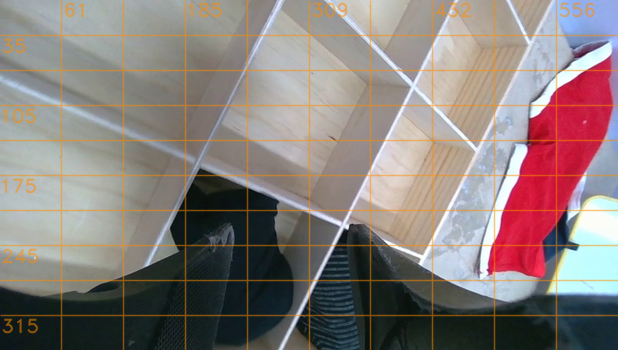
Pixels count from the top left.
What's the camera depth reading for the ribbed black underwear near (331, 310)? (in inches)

9.6 inches

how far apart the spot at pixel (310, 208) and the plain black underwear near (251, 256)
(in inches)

1.8 inches

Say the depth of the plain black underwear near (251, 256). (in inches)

7.3 inches

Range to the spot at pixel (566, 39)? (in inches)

16.8 inches

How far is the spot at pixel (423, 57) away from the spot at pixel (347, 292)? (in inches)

7.1 inches

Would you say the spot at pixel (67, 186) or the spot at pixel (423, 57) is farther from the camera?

the spot at pixel (423, 57)

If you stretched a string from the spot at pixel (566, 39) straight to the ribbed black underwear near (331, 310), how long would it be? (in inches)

18.9 inches

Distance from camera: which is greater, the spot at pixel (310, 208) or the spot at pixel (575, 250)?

the spot at pixel (575, 250)

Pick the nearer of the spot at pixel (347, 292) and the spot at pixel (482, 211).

the spot at pixel (347, 292)

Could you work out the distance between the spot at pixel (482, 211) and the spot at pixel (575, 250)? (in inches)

11.5 inches

